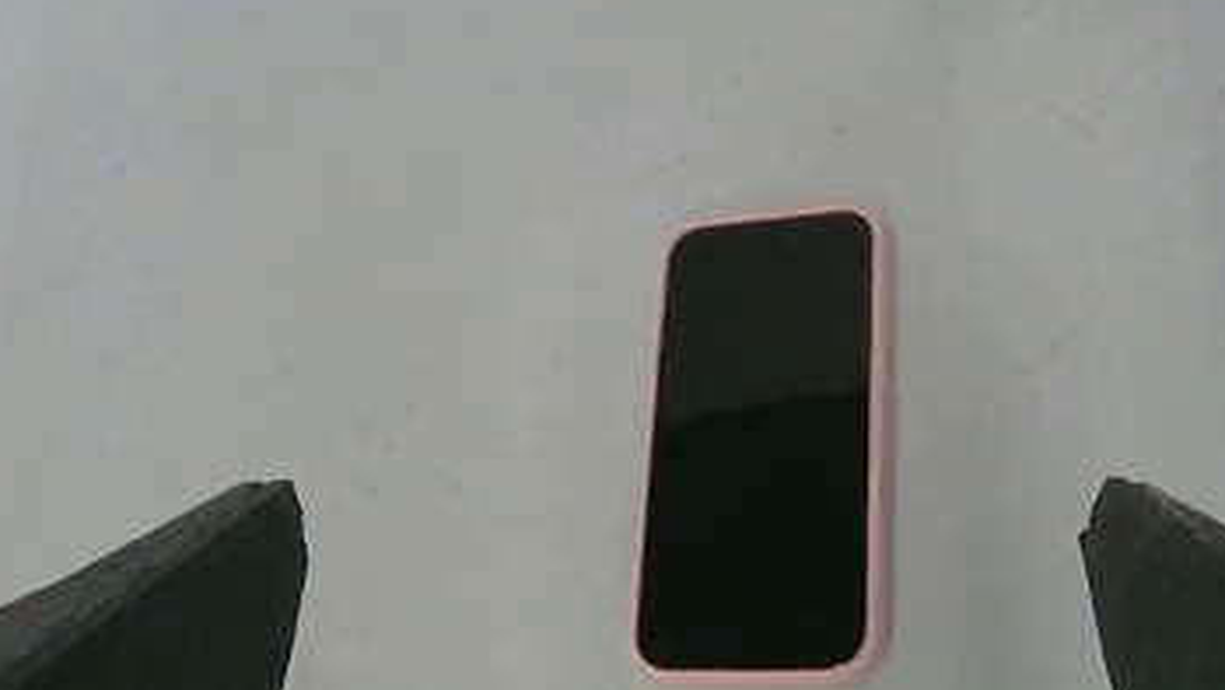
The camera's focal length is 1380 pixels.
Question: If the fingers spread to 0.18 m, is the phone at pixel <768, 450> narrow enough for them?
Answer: yes

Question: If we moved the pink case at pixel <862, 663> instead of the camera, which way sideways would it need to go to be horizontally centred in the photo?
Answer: left

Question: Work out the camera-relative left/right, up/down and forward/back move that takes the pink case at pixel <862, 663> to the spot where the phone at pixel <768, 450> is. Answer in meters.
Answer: 0.025 left; 0.057 up; 0.030 forward

